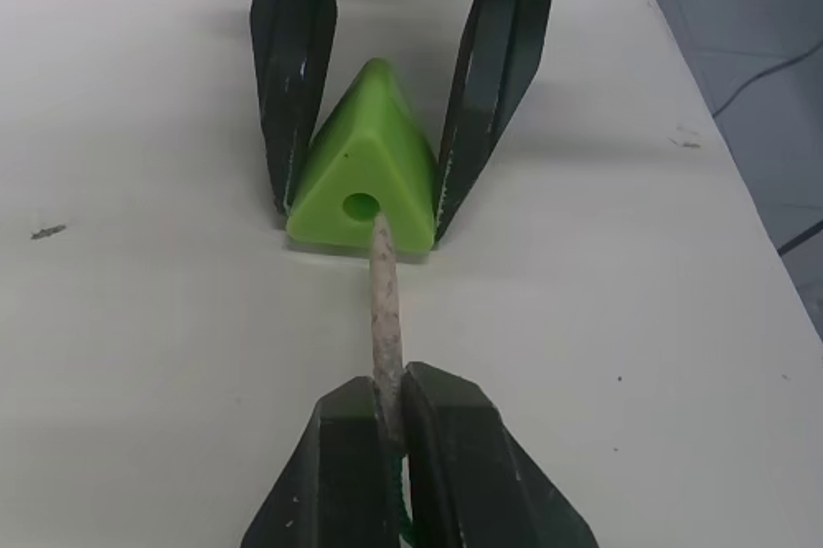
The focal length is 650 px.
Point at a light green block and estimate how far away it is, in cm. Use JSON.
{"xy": [371, 162], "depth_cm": 12.8}
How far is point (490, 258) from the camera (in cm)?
14.5
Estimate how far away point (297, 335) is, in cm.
13.0
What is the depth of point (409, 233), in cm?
13.7
